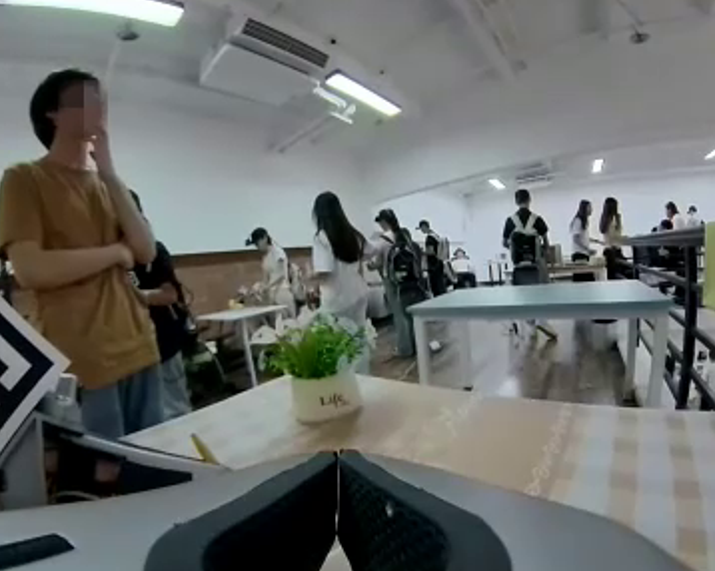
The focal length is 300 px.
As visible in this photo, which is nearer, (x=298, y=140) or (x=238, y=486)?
(x=238, y=486)

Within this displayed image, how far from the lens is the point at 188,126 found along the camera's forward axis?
9.114 feet

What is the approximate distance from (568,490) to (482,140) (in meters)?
4.291

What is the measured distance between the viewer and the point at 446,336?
140.55 inches

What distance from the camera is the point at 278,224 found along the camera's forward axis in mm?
3593

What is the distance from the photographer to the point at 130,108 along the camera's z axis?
7.524ft

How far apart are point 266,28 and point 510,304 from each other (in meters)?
2.354

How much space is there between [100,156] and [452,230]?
512.0 centimetres

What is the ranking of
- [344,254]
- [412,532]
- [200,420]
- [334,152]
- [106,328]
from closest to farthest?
[412,532], [200,420], [106,328], [344,254], [334,152]

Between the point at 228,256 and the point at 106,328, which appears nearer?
the point at 106,328

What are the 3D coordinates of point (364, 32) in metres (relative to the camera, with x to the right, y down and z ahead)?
(0.105, -2.517, 2.542)

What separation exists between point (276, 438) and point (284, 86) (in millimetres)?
2849

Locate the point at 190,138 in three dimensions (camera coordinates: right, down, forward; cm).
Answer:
(-175.4, -160.4, 280.0)

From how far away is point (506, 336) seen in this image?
3227 millimetres

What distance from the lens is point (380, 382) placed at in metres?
0.584

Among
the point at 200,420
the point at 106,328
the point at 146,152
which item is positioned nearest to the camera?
the point at 200,420

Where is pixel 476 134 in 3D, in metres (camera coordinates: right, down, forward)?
(1.582, -2.003, 3.699)

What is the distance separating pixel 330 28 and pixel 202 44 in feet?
3.900

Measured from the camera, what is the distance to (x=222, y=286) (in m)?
2.996

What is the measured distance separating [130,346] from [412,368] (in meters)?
2.484

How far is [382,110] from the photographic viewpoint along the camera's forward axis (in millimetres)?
3229

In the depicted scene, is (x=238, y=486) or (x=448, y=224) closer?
(x=238, y=486)

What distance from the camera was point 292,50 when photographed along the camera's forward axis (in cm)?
196.6
